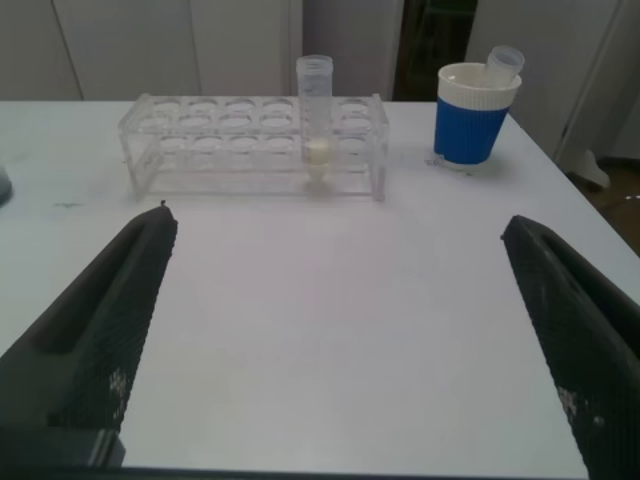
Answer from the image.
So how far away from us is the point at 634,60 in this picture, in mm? 1528 mm from the camera.
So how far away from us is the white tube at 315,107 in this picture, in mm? 372 mm from the camera.
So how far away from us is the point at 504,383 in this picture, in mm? 267 mm from the camera.
